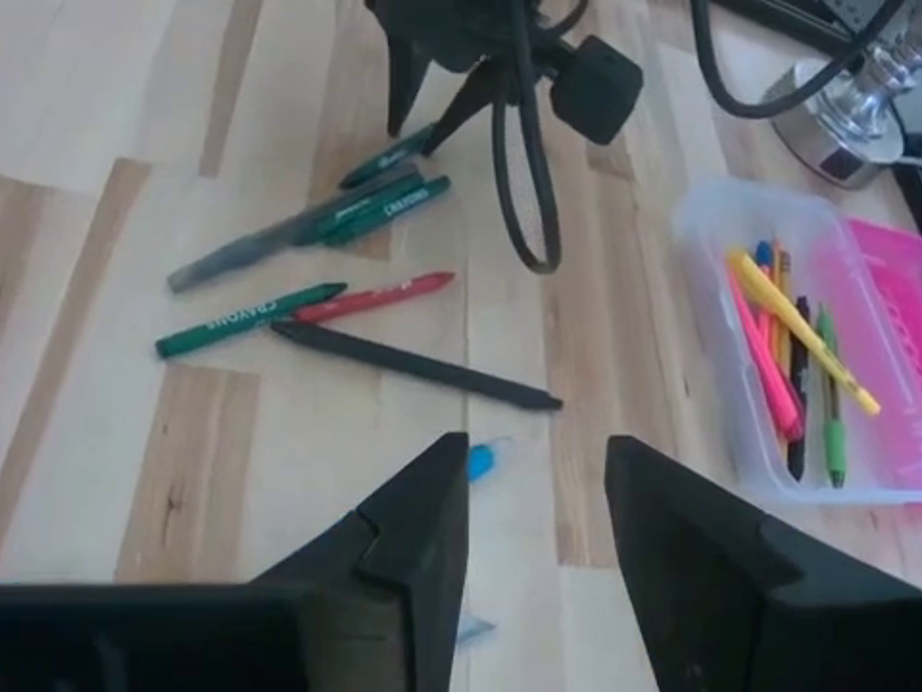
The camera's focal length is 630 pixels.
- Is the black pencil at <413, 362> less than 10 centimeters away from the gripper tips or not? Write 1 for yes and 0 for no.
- 0
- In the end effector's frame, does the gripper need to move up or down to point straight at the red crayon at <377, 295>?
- down
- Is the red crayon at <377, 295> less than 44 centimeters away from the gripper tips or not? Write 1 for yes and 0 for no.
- 1
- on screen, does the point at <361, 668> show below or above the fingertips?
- below
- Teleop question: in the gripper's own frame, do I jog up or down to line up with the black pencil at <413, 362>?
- down
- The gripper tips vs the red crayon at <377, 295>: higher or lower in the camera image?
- lower
